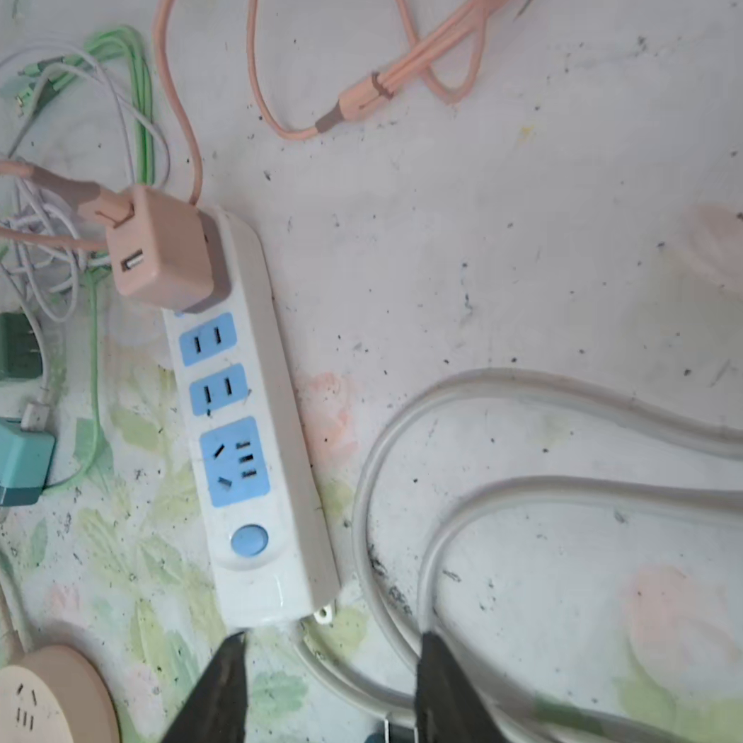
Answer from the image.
### If a loop walks image rows from top to bottom, which of the teal charger at (10,465) or the plug at (156,245) does it hit last?
The teal charger

### Would the teal charger at (10,465) need a longer hook than the plug at (156,245) to pull it in to the camera?
Yes

### Which way, right or left, would the teal charger at (10,465) travel in the picture if someone kicked it straight at the plug at (156,245)?
Right

### If the teal charger at (10,465) were reflected across the gripper in the camera view, which side of the gripper would it end up on, right or left?
Right

